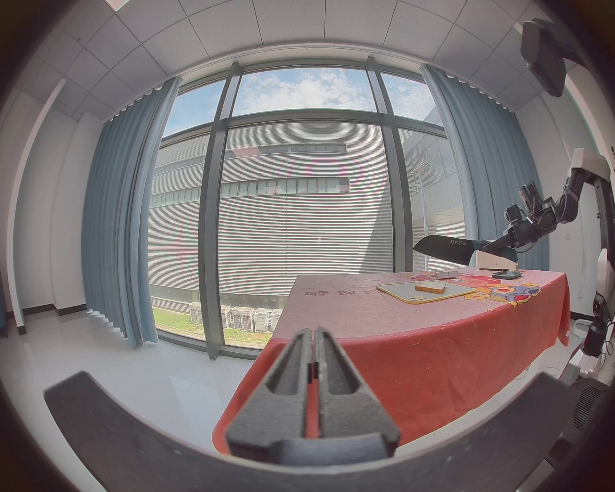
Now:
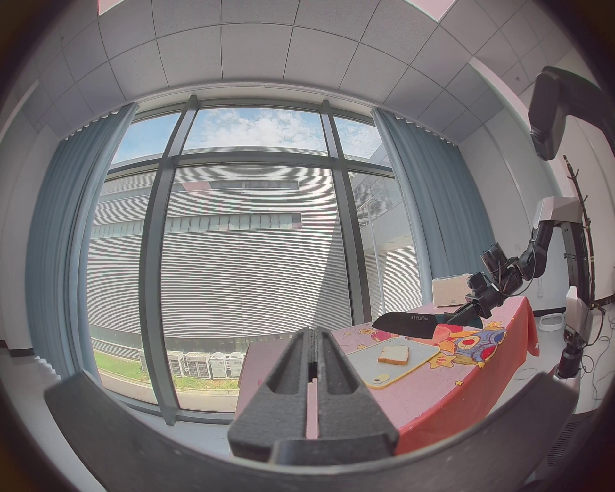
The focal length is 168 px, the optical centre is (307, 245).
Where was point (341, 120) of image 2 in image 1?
[390, 78]
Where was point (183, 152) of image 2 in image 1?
[232, 116]
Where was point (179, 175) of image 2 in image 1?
[231, 139]
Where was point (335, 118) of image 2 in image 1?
[383, 75]
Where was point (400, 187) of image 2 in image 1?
[453, 148]
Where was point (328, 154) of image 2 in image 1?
[377, 111]
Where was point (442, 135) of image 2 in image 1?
[498, 100]
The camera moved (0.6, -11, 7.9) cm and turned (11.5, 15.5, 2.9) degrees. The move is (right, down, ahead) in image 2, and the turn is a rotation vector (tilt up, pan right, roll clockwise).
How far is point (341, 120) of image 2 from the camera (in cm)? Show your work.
Match in image 1: (390, 78)
Lens distortion: too large to triangulate
Depth by eye ~ 162.3 cm
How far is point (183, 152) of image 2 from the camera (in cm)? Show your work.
Match in image 1: (232, 116)
Lens distortion: too large to triangulate
Depth by eye ~ 112.5 cm
